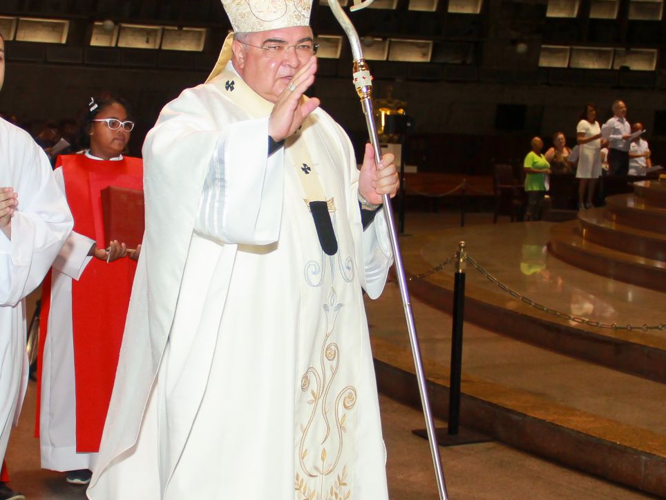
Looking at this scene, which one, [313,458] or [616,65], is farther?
[616,65]

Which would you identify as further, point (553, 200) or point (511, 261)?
point (553, 200)

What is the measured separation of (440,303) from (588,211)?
12.2 ft

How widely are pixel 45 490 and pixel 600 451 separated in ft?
7.58

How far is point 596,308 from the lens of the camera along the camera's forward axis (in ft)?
24.1

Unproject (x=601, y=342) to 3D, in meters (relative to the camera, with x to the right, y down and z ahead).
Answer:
(1.50, 0.52, 6.43)

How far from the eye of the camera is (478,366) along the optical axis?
6404 millimetres

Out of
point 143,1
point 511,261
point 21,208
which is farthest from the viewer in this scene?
point 143,1

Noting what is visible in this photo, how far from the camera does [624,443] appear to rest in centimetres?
475

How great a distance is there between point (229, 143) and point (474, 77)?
16.9 metres

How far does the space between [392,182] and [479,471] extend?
2355 mm

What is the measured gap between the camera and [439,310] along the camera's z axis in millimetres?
8598

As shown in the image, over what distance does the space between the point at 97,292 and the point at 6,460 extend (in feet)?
3.18

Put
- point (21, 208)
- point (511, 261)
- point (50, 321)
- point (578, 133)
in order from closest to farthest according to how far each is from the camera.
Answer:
point (21, 208)
point (50, 321)
point (511, 261)
point (578, 133)

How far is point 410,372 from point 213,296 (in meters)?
3.60

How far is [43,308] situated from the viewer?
5444mm

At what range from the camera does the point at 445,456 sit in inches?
203

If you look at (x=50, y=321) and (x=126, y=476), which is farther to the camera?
(x=50, y=321)

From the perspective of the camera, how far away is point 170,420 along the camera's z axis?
2.82 m

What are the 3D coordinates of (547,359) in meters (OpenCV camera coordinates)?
(1.24, 0.63, 6.64)

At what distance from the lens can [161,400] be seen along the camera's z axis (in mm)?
2953

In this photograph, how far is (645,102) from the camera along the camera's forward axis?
19.3m

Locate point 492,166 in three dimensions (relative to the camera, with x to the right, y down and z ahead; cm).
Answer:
(260, -136, 1886)
